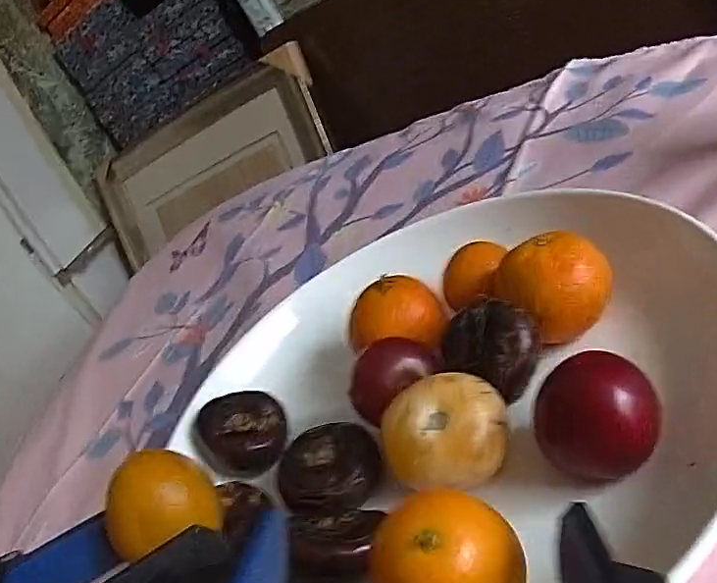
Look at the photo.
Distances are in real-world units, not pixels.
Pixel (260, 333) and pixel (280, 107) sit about 96.2 cm from each other.
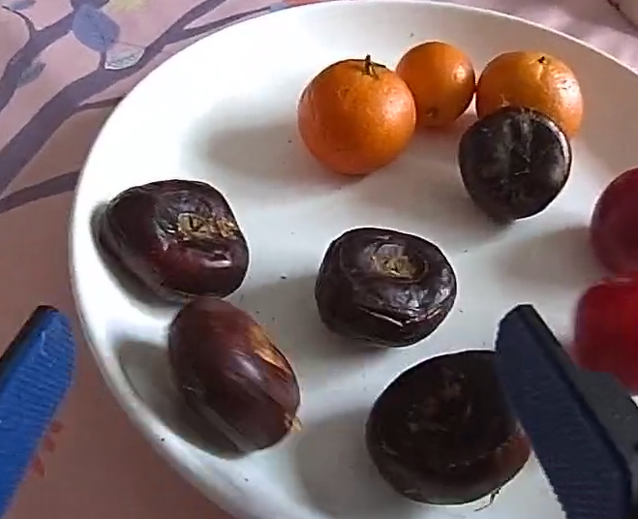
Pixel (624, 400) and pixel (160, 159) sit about 17.9 cm from each other.
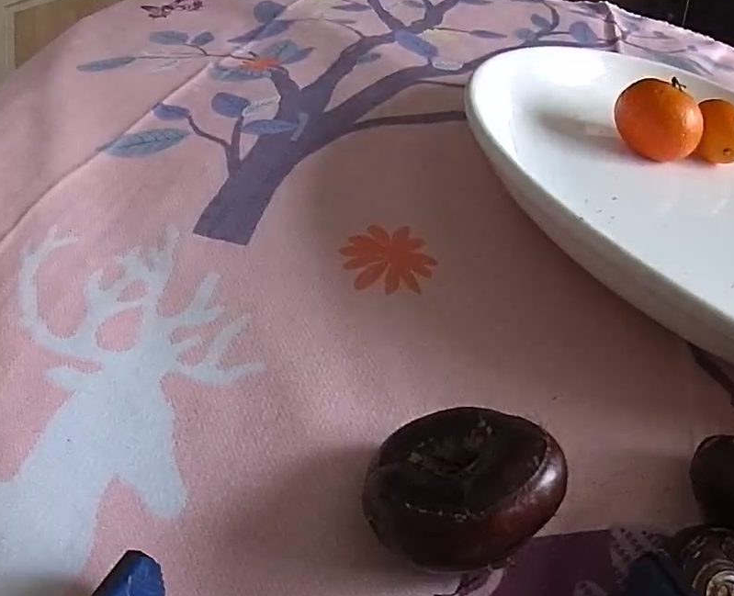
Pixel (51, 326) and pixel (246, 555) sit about 10.3 cm from each other.
